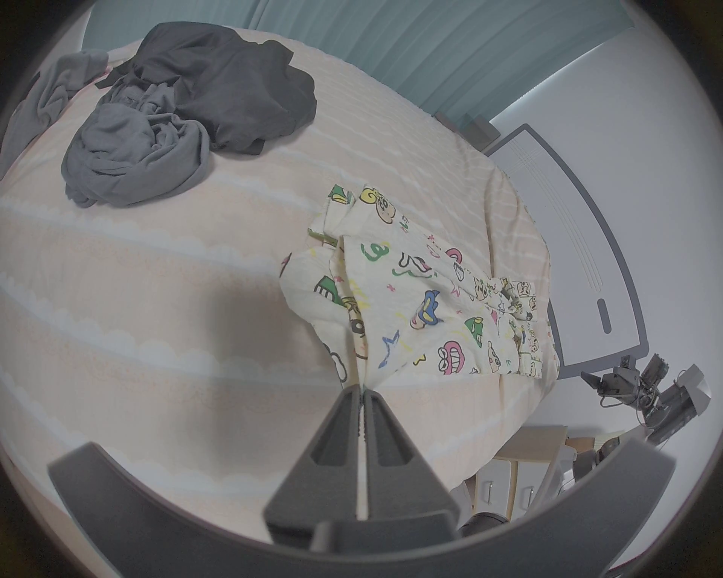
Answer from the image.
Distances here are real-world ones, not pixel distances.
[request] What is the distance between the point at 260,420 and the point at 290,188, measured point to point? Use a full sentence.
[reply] The straight-line distance between the point at 260,420 and the point at 290,188 is 0.20 metres.
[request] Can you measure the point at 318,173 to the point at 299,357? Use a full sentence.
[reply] The point at 318,173 and the point at 299,357 sit about 0.20 metres from each other.
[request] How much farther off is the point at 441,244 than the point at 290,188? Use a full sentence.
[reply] The distance from the camera to the point at 441,244 exceeds that to the point at 290,188 by 0.07 metres.
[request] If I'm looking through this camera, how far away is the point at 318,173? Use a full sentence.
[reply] Seen from the camera, the point at 318,173 lies at a depth of 0.20 metres.
